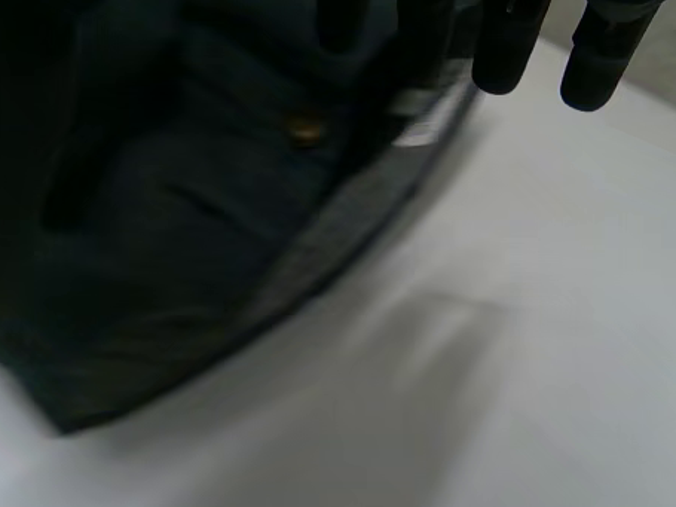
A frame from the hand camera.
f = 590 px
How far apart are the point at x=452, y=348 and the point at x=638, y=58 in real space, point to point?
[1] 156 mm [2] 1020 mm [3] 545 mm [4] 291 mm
[3] 545 mm
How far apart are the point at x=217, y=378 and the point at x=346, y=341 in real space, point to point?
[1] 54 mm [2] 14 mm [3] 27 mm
[1] 54 mm
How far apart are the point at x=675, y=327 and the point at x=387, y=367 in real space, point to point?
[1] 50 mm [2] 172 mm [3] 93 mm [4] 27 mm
[2] 172 mm
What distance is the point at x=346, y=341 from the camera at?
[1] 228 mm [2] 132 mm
[1] 228 mm
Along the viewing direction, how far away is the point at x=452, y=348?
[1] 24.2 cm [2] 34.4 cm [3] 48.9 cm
[1] 24.2 cm
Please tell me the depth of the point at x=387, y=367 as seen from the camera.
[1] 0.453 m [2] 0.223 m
[2] 0.223 m
